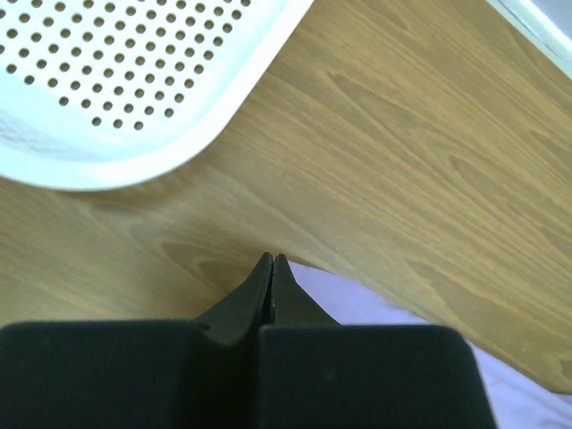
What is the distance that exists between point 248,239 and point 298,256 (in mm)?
39

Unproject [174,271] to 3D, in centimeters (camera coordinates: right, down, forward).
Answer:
(-7.5, 3.5, 23.1)

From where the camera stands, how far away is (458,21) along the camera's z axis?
29.3cm

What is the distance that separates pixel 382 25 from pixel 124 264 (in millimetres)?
261

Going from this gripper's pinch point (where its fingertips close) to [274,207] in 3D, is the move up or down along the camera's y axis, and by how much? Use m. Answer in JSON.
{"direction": "up", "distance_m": 0.027}

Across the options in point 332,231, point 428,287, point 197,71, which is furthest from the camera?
point 428,287

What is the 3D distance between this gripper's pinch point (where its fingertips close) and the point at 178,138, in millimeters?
67

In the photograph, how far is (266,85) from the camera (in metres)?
0.25

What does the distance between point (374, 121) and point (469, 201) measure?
10.8 cm

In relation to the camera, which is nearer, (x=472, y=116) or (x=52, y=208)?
(x=52, y=208)

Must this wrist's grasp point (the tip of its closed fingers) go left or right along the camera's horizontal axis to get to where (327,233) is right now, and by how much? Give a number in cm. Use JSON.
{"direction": "right", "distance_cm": 3.5}

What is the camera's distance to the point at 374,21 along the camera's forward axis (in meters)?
0.27

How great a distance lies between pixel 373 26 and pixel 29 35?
23.5cm

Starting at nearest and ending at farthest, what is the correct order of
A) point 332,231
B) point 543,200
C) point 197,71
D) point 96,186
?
point 96,186 < point 197,71 < point 332,231 < point 543,200

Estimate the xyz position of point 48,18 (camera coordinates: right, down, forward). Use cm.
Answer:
(-14.7, -12.3, 21.2)

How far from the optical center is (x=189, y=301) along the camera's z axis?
0.767 ft

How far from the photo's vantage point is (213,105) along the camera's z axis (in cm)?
15.6

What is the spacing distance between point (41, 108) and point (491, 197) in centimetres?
33.9

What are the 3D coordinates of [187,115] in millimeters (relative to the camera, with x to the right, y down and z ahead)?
(-67, -68, 230)

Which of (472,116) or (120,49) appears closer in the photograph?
(120,49)

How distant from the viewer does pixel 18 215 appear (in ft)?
0.68

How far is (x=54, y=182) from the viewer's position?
0.14m

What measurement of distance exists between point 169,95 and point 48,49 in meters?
0.07

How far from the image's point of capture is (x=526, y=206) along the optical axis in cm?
31.0

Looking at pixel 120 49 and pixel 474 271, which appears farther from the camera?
pixel 474 271

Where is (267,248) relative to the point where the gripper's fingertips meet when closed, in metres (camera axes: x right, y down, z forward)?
(-0.008, 0.002, 0.099)

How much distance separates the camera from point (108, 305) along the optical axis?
0.22m
